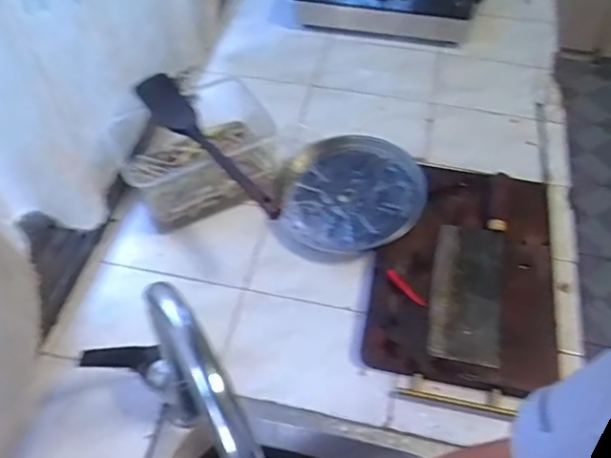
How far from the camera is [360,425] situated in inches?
26.95

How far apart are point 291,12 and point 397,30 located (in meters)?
0.207

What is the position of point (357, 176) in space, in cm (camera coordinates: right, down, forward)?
(8.1, -8.1, 89.1)

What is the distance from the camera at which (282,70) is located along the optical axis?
1.051 meters

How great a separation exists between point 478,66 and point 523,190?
321 mm

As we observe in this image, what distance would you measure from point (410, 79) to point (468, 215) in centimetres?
33.5

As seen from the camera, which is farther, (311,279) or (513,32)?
(513,32)

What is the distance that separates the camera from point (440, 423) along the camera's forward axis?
0.687m

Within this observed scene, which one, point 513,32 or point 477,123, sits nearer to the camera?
point 477,123

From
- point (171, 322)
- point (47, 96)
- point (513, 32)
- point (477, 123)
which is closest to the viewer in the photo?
point (171, 322)

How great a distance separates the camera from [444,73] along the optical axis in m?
1.068

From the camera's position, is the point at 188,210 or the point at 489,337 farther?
the point at 188,210

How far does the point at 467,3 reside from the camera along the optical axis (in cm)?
113.8

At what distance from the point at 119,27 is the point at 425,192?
0.489 metres

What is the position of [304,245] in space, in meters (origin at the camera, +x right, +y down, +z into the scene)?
(-0.002, 0.024, 0.816)

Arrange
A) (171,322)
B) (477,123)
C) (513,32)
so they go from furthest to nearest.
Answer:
(513,32) → (477,123) → (171,322)

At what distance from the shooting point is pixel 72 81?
68.2 centimetres

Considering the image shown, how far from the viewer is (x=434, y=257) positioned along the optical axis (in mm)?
784

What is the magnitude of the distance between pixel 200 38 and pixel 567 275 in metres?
0.692

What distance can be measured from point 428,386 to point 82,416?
0.425m

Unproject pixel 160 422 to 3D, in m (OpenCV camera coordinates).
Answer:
(-0.175, 0.234, 0.687)

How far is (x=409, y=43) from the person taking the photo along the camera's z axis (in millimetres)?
1084

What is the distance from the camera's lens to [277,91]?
1.030m
